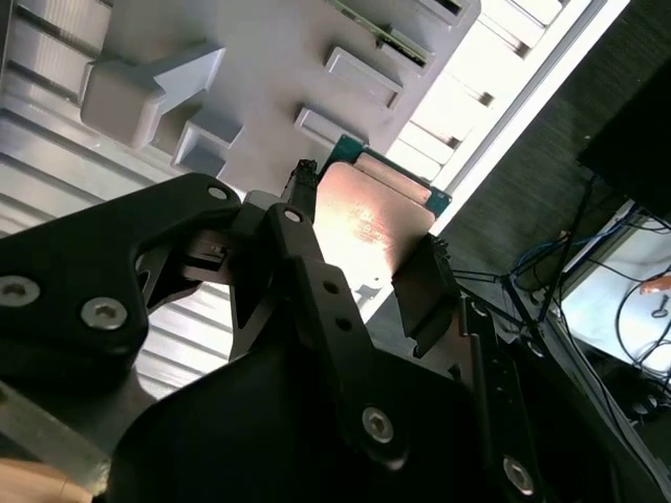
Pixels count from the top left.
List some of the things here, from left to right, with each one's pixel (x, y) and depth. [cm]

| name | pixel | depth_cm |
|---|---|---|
| green circuit board | [347, 149] | 13.5 |
| green circuit board | [383, 36] | 27.2 |

